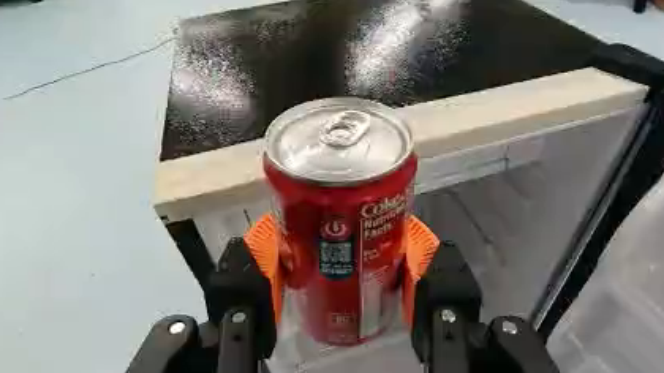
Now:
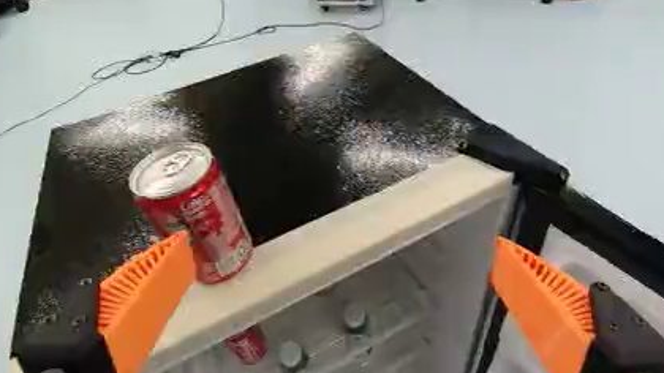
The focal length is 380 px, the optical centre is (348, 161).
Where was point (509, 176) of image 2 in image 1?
[644, 89]
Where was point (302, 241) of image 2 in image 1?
[429, 112]
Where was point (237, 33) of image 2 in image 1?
hidden
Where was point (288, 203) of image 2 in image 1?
[411, 86]
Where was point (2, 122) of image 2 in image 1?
[91, 60]
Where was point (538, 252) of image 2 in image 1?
[658, 175]
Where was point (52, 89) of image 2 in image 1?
[137, 38]
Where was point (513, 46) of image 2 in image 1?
hidden
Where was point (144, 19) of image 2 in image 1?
out of view
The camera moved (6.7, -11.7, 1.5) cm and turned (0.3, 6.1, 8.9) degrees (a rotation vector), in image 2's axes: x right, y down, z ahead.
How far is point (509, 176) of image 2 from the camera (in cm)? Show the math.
Same point in image 1: (644, 89)
Lens distortion: small
Without the rotation = (644, 89) rotated by (-0.3, -6.1, -8.9) degrees = (571, 57)
Disparity in y = 57 - 176 = -119 px
Pixels from centre = 57 - 161 = -104 px
Depth = (focal length × move down - pixels from centre × move ahead) / disparity = (380 × (-11.7) - (-104) × 1.5) / (-119) = (-4446 - (-156)) / (-119) = -4290 / (-119) = 36.1 cm
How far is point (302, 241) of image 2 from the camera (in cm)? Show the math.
Same point in image 1: (429, 112)
Lens distortion: small
Without the rotation = (429, 112) rotated by (-0.3, -6.1, -8.9) degrees = (379, 106)
Disparity in y = 106 - 241 = -135 px
Pixels from centre = 106 - 161 = -55 px
Depth = (focal length × move down - pixels from centre × move ahead) / disparity = (380 × (-11.7) - (-55) × 1.5) / (-135) = (-4446 - (-82.5)) / (-135) = -4363.5 / (-135) = 32.3 cm
